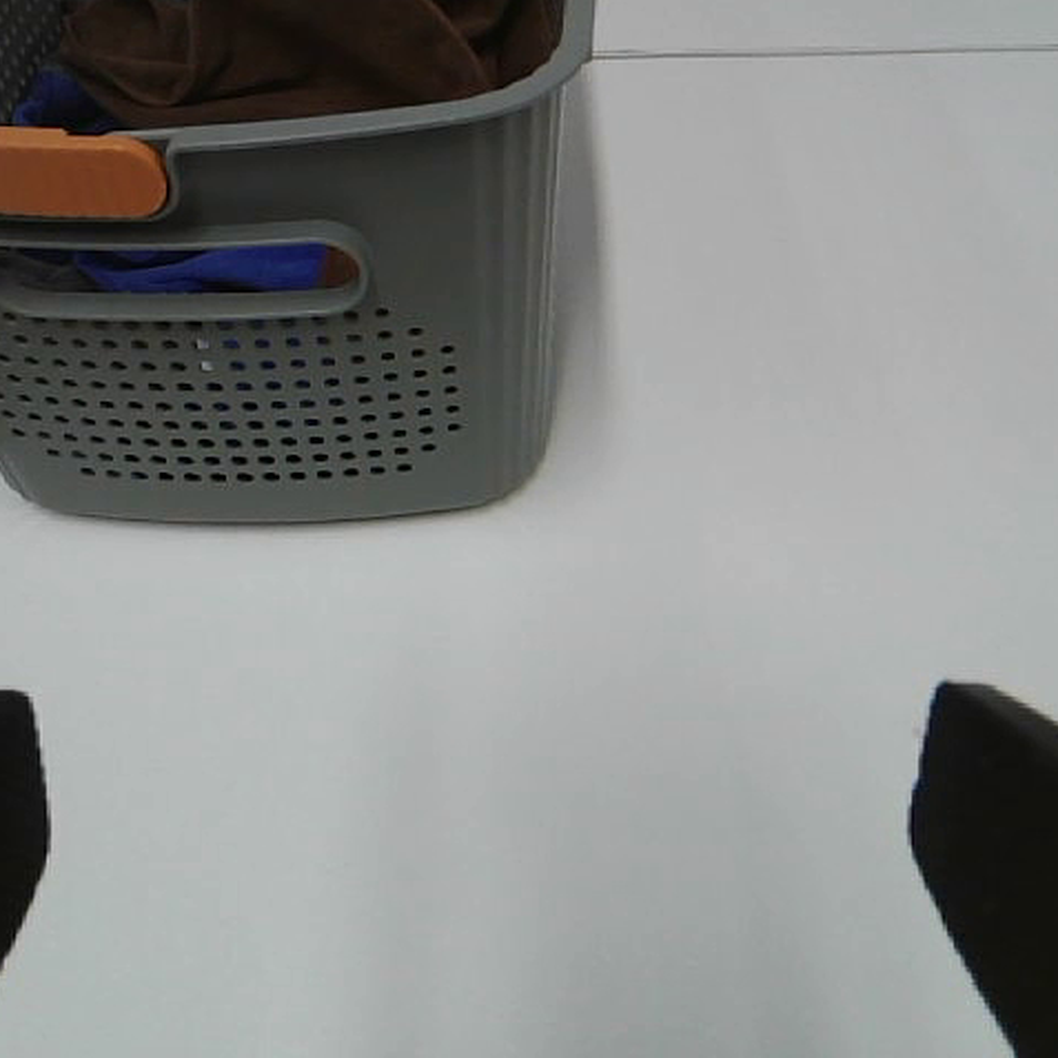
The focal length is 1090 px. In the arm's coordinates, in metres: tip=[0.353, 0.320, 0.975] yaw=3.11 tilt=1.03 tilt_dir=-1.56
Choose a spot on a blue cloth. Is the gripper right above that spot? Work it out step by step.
Blue cloth: pixel (198, 269)
Going straight down, the gripper lands: below the image
Error right in the image ≈ -0.121 m
Error up in the image ≈ 0.286 m
Image right, in the arm's axes = (cos(yaw), sin(yaw)) = (cos(3.11), sin(3.11)) = (-1.000, 0.032)
Image up, in the arm's axes = (-sin(yaw), cos(yaw)) = (-0.032, -1.000)
Move = error right * image right + error up * image up = -0.121 * (-1.000, 0.032) + 0.286 * (-0.032, -1.000) = (0.112, -0.290) m
Target = tip + move = (0.353, 0.320) + (0.112, -0.290) = (0.465, 0.030) m
Distance to move = sqrt(0.112^2 + (-0.290)^2) = 0.311 m
Lined up (within 0.02 m)? 0.311 >= 0.02, so no
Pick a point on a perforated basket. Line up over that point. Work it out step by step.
Perforated basket: pixel (265, 391)
Going straight down, the gripper lands: below the image
Error right in the image ≈ -0.084 m
Error up in the image ≈ 0.212 m
Image right, in the arm's axes = (cos(yaw), sin(yaw)) = (cos(3.11), sin(3.11)) = (-1.000, 0.032)
Image up, in the arm's axes = (-sin(yaw), cos(yaw)) = (-0.032, -1.000)
Move = error right * image right + error up * image up = -0.084 * (-1.000, 0.032) + 0.212 * (-0.032, -1.000) = (0.077, -0.215) m
Target = tip + move = (0.353, 0.320) + (0.077, -0.215) = (0.430, 0.105) m
Distance to move = sqrt(0.077^2 + (-0.215)^2) = 0.228 m
Lined up already (within 0.02 m)? 0.228 >= 0.02, so no
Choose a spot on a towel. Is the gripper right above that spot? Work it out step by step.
Towel: pixel (311, 43)
Going straight down, the gripper lands: below the image
Error right in the image ≈ -0.084 m
Error up in the image ≈ 0.409 m
Image right, in the arm's axes = (cos(yaw), sin(yaw)) = (cos(3.11), sin(3.11)) = (-1.000, 0.032)
Image up, in the arm's axes = (-sin(yaw), cos(yaw)) = (-0.032, -1.000)
Move = error right * image right + error up * image up = -0.084 * (-1.000, 0.032) + 0.409 * (-0.032, -1.000) = (0.071, -0.412) m
Target = tip + move = (0.353, 0.320) + (0.071, -0.412) = (0.424, -0.092) m
Distance to move = sqrt(0.071^2 + (-0.412)^2) = 0.418 m
Lined up (within 0.02 m)? 0.418 >= 0.02, so no
